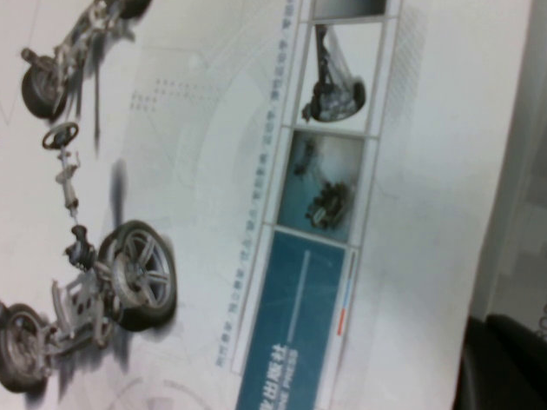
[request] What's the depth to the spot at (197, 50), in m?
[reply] 0.147 metres or so.
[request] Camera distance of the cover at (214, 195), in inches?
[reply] It's 5.5 inches away.
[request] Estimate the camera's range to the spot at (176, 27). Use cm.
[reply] Its depth is about 15.3 centimetres.
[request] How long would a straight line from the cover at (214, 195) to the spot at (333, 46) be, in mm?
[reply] Approximately 48 millimetres.
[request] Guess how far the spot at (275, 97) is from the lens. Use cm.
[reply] I'd say 13.1 centimetres.
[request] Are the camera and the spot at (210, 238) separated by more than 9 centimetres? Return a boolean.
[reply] true
